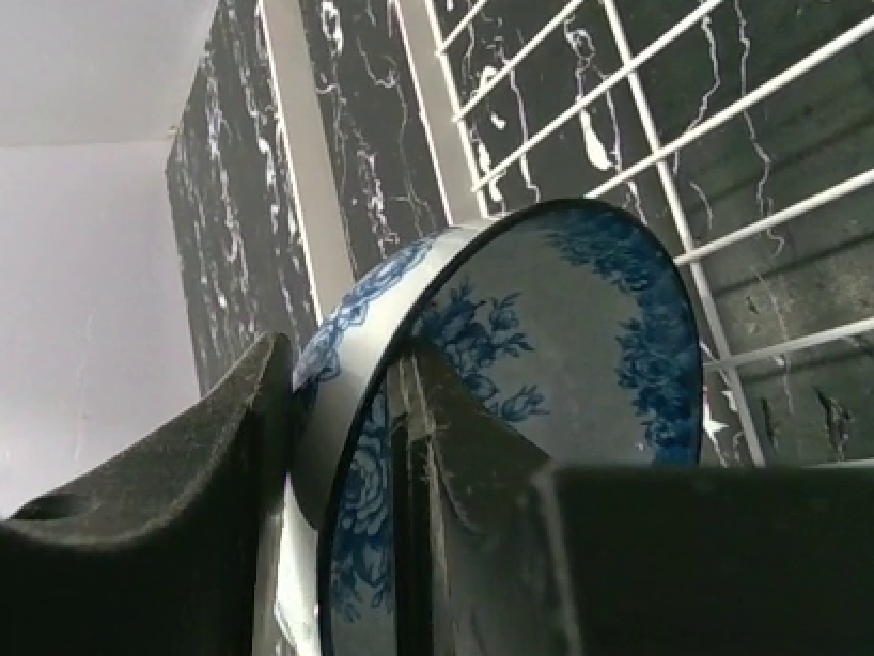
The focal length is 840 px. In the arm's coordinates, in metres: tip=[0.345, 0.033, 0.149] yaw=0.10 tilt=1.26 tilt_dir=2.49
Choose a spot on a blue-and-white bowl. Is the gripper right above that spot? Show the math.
Blue-and-white bowl: pixel (554, 304)
Where the gripper would land: (866, 283)
Error right in the image ≈ -0.012 m
Error up in the image ≈ -0.001 m
Image right, in the arm's axes = (cos(yaw), sin(yaw)) = (cos(0.10), sin(0.10)) = (0.995, 0.100)
Image up, in the arm's axes = (-sin(yaw), cos(yaw)) = (-0.100, 0.995)
Move = error right × image right + error up × image up = -0.012 × (0.995, 0.100) + (-0.001) × (-0.100, 0.995) = (-0.012, -0.002) m
New position = tip + move = (0.345, 0.033) + (-0.012, -0.002) = (0.333, 0.031) m
Distance to move = √((-0.012)² + (-0.002)²) = 0.012 m
Lined up (within 0.02 m)? 0.012 < 0.02, so yes
